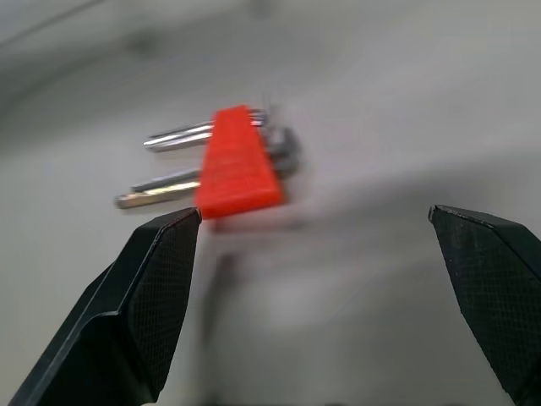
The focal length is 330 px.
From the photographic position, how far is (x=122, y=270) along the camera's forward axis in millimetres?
65

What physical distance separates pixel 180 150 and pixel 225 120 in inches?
0.87

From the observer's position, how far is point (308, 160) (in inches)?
4.94

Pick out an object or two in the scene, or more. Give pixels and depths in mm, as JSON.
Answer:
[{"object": "holder", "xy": [237, 164], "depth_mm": 119}]

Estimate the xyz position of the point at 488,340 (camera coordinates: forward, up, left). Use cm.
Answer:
(7.2, -3.0, -4.9)

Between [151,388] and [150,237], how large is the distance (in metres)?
0.030

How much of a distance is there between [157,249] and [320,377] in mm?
52

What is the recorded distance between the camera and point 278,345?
0.091m

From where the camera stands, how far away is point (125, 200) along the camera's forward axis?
12.2 cm

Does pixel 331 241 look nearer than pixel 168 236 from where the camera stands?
No

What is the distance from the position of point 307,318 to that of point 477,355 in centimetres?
4.2

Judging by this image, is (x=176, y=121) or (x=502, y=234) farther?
(x=176, y=121)

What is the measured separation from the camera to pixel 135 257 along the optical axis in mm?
68

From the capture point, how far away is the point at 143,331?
0.208ft

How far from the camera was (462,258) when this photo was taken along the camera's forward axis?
0.081 metres

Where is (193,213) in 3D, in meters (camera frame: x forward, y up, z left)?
(0.100, -0.003, 0.022)

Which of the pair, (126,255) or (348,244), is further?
(348,244)

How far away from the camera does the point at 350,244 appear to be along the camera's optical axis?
0.342ft
